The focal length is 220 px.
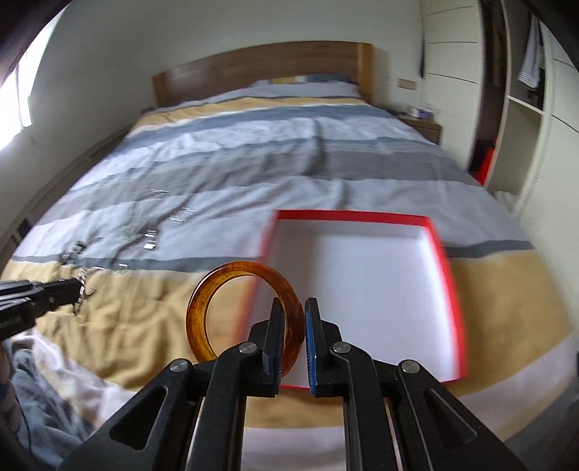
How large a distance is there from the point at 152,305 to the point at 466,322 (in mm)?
382

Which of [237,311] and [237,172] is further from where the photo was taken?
[237,172]

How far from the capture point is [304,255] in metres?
0.281

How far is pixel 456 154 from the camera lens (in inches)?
45.33

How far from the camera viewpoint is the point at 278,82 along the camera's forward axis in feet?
4.416

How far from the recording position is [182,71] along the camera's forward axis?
4.198 feet

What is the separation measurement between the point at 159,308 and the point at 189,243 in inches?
4.62

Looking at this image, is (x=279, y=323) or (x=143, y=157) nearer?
(x=279, y=323)

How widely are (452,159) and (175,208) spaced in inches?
27.83

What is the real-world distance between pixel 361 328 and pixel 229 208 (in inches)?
11.03

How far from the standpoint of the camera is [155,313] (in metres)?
0.230

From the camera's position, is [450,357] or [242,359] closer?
[242,359]

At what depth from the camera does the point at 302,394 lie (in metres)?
0.164

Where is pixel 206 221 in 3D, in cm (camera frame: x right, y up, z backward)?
(-14.9, 4.3, -35.4)

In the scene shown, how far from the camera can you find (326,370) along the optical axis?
0.230 feet

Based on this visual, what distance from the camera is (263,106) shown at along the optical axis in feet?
3.673

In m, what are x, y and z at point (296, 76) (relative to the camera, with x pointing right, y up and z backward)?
(0.015, 1.290, -1.337)

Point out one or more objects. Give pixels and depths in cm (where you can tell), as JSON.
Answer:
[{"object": "amber bangle", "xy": [217, 290]}, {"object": "red box", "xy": [449, 290], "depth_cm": 19.7}]
